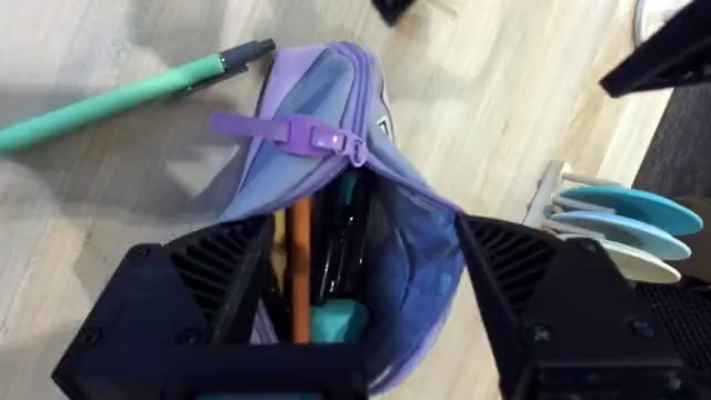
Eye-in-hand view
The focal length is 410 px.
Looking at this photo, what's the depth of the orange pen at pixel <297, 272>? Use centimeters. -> 23.5 cm.
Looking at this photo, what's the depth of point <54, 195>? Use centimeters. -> 20.4 cm.
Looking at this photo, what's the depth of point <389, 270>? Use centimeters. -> 24.9 cm.
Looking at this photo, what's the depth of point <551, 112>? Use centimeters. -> 39.6 cm.
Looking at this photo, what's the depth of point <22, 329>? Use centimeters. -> 21.0 cm.
